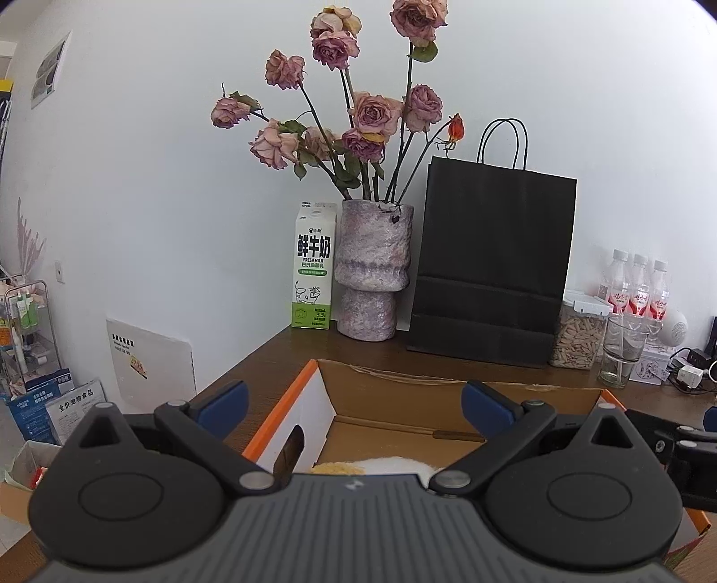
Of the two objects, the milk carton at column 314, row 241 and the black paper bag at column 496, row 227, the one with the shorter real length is the milk carton.
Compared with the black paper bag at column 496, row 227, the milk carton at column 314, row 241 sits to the left in the photo.
